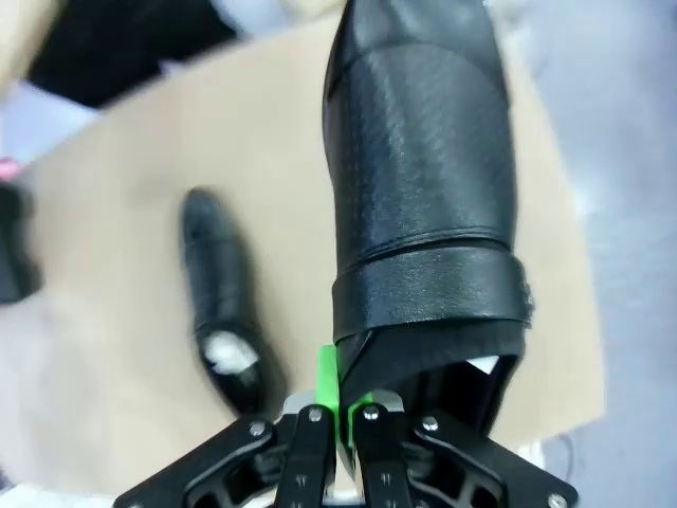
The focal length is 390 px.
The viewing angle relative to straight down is 7°.
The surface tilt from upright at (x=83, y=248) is 90°.
